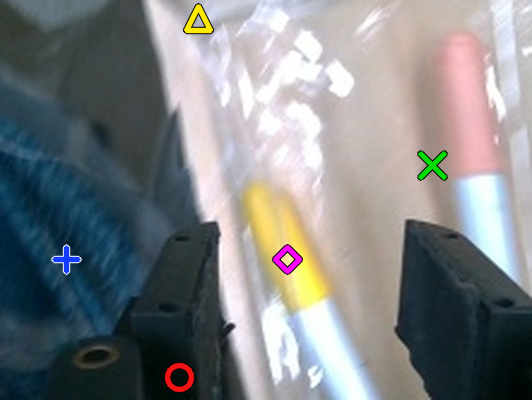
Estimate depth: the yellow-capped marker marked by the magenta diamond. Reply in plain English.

Maybe 180 mm.

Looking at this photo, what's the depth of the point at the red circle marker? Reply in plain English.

The camera is 72 mm from the point at the red circle marker.

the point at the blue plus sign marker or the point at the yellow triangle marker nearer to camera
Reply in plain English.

The point at the yellow triangle marker.

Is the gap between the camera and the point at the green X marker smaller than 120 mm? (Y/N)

N

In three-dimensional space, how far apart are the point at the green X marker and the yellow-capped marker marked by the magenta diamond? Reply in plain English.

About 60 mm.

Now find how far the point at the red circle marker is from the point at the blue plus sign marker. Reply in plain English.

roughly 183 mm

